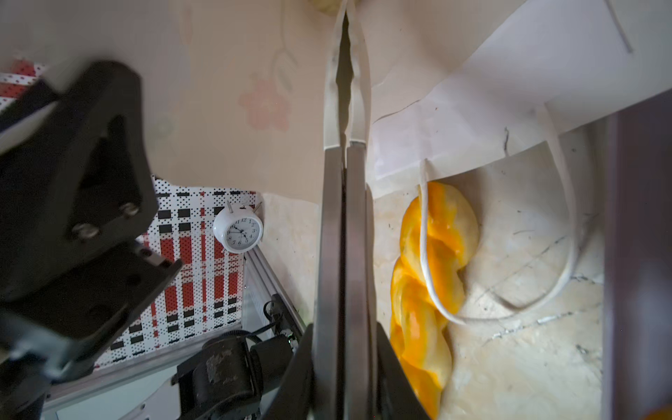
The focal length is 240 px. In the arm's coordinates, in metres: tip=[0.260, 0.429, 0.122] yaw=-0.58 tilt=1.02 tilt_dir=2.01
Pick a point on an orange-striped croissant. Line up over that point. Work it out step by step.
Orange-striped croissant: pixel (418, 322)
Where the gripper would land: (453, 291)
Error right in the image ≈ -0.019 m
Error up in the image ≈ -0.023 m
Image right, in the arm's axes = (cos(yaw), sin(yaw)) = (cos(-0.58), sin(-0.58)) = (0.836, -0.548)
Image up, in the arm's axes = (-sin(yaw), cos(yaw)) = (0.548, 0.836)
Move = error right × image right + error up × image up = -0.019 × (0.836, -0.548) + (-0.023) × (0.548, 0.836) = (-0.028, -0.009) m
Target = tip + move = (0.260, 0.429) + (-0.028, -0.009) = (0.232, 0.420) m
Length of the move = √((-0.028)² + (-0.009)²) = 0.029 m
Lined up before the move (within 0.02 m)? 0.029 ≥ 0.02, so no
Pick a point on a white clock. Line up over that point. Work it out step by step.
White clock: pixel (236, 226)
Where the gripper would land: (453, 291)
Error right in the image ≈ -0.409 m
Error up in the image ≈ 0.012 m
Image right, in the arm's axes = (cos(yaw), sin(yaw)) = (cos(-0.58), sin(-0.58)) = (0.836, -0.548)
Image up, in the arm's axes = (-sin(yaw), cos(yaw)) = (0.548, 0.836)
Move = error right × image right + error up × image up = -0.409 × (0.836, -0.548) + 0.012 × (0.548, 0.836) = (-0.335, 0.234) m
Target = tip + move = (0.260, 0.429) + (-0.335, 0.234) = (-0.075, 0.663) m
Length of the move = √((-0.335)² + 0.234²) = 0.409 m
Lined up before the move (within 0.02 m)? 0.409 ≥ 0.02, so no
